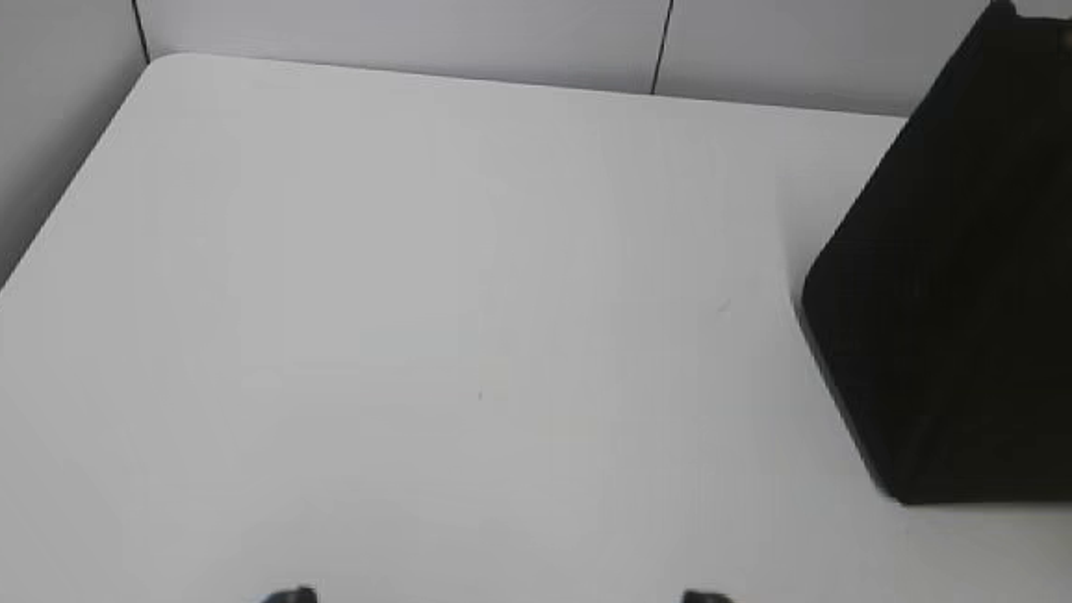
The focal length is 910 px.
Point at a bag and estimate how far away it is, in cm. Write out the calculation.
Location: (937, 292)
Edge pixels: (936, 82), (936, 501)
Size in the image = 501 − 82 = 419 px
True size ≈ 19.3 cm
Depth = focal length × true size ÷ size in the image = 910 × 19.3 ÷ 419 = 41.9 cm
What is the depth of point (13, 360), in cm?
46.5
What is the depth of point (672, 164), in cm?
63.6
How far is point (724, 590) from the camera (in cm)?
40.3
